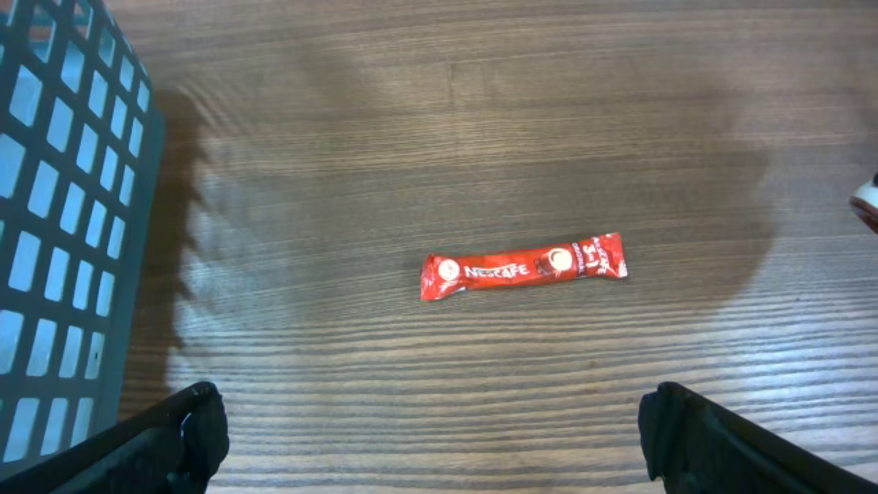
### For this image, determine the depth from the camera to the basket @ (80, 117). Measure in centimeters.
24.1 centimetres

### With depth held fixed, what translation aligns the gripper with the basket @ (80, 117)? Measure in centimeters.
19.7 centimetres left, then 3.1 centimetres up

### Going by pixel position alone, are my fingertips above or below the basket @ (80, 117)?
below

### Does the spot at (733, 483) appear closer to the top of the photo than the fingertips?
no

